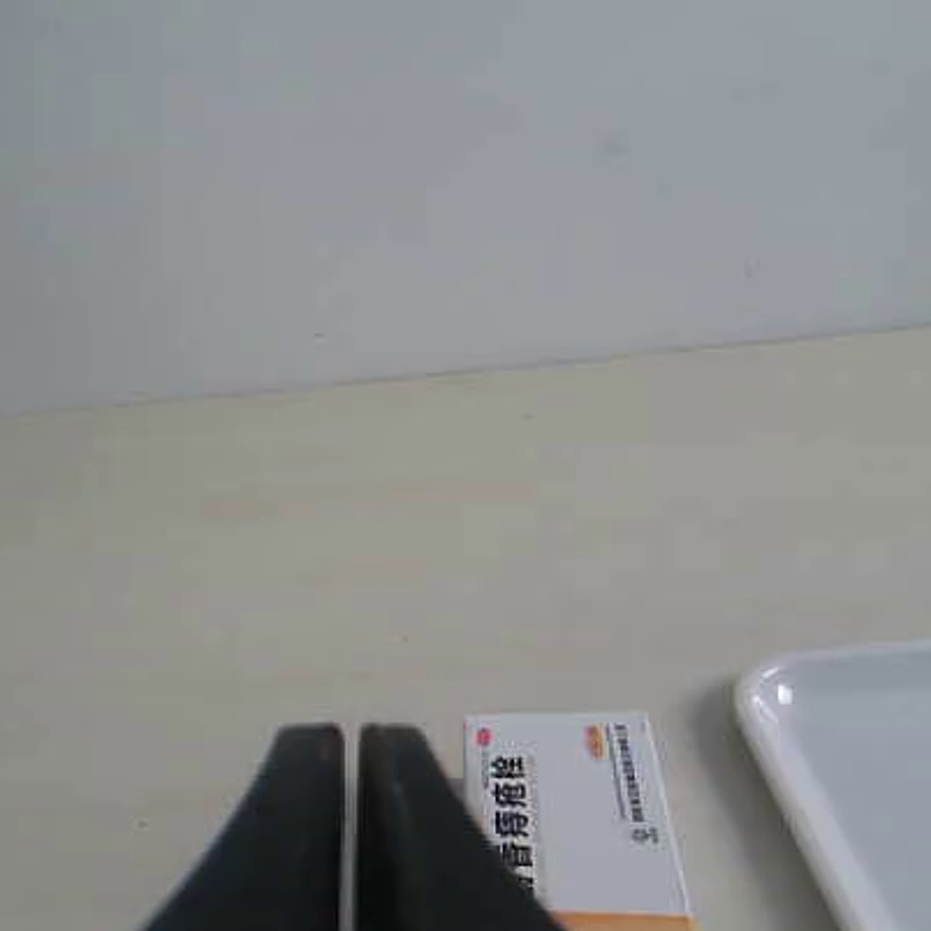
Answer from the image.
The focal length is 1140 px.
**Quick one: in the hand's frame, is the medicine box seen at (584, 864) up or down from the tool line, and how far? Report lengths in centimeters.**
down by 14.5

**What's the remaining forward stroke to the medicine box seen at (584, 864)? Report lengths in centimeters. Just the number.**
17.7

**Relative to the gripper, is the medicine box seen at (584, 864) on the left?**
no

